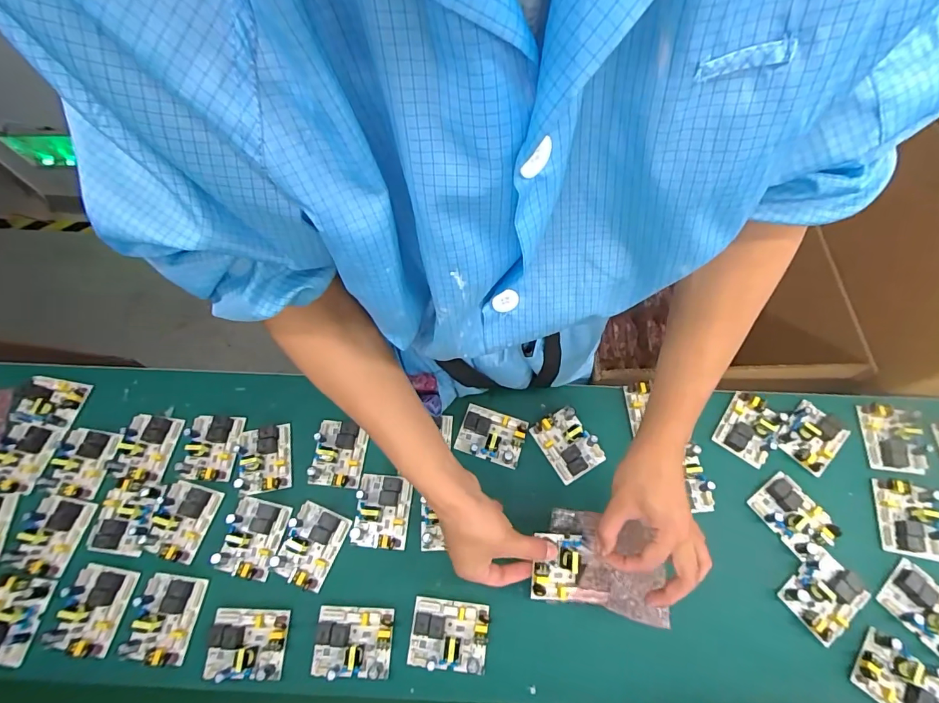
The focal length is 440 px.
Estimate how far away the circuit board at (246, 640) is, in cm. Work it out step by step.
Endpoints: (207, 645), (286, 645)
Physical span ≈ 8.2 cm
Span in the image = 286 - 207 = 79 px
Depth = focal length × physical span / span in the image = 440 × 8.2 / 79 = 45.7 cm
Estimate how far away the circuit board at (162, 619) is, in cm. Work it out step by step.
Endpoints: (178, 575), (148, 666)
Physical span ≈ 10.1 cm
Span in the image = √((178 - 148)² + (666 - 575)²) = 96 px
Depth = focal length × physical span / span in the image = 440 × 10.1 / 96 = 46.3 cm
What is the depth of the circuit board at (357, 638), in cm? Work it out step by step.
Endpoints: (314, 643), (392, 643)
Physical span ≈ 8.1 cm
Span in the image = 392 - 314 = 78 px
Depth = focal length × physical span / span in the image = 440 × 8.1 / 78 = 45.7 cm
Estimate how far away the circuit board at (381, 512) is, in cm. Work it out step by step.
Endpoints: (386, 475), (376, 548)
Physical span ≈ 8.6 cm
Span in the image = √((386 - 376)² + (548 - 475)²) = 74 px
Depth = focal length × physical span / span in the image = 440 × 8.6 / 74 = 51.1 cm
